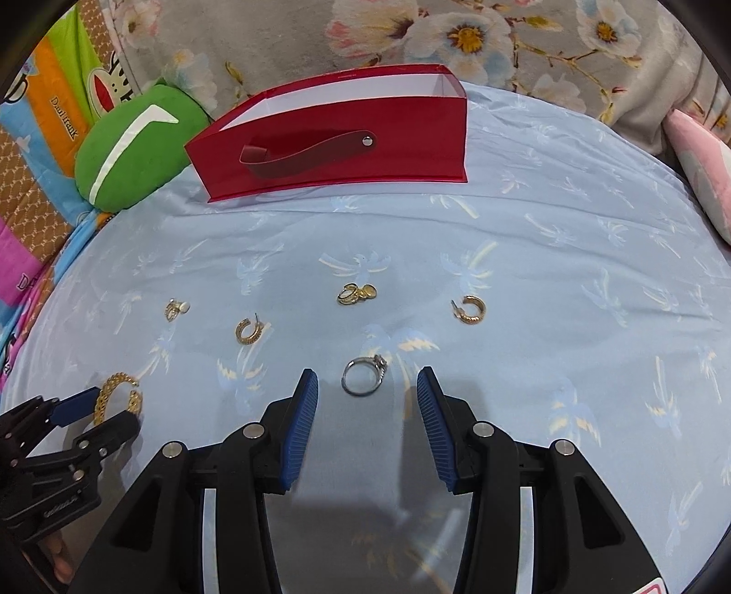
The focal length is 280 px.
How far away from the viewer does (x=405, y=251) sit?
0.20 metres

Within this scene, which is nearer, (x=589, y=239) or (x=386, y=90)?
(x=589, y=239)

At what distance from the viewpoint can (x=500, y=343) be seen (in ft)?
0.47

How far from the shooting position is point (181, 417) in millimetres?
135

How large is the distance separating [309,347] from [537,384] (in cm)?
12.6

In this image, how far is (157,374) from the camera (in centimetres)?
15.6

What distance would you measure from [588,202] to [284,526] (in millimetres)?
376

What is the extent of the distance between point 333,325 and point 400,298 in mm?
44

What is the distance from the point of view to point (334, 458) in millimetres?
117

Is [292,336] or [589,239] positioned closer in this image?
[292,336]

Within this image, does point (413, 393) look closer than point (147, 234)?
Yes

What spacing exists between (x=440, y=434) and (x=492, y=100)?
20.76 inches

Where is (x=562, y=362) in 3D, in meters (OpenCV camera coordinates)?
(0.108, 0.030, 0.128)

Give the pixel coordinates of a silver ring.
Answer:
[363, 377]

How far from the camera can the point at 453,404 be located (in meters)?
0.08

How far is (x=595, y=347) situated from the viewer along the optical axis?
0.420 ft

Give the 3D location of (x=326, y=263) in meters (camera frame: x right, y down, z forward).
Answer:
(-0.029, -0.031, 0.200)

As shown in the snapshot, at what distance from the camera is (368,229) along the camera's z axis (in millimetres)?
218
